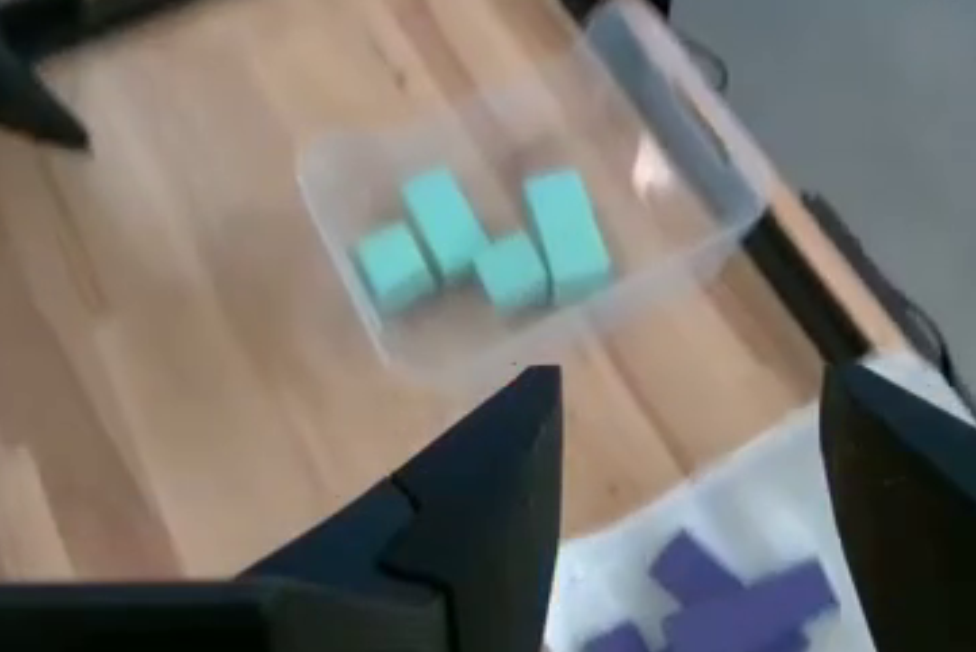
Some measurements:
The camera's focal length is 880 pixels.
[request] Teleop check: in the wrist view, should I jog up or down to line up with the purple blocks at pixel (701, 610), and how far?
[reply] Jog 0.229 m down.
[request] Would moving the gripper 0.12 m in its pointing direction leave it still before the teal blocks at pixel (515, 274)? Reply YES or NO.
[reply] YES
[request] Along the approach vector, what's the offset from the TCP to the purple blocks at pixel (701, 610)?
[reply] Roughly 0.209 m ahead of the tips.
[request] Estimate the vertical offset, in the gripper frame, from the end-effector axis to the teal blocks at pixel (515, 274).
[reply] Move the gripper 0.109 m down.
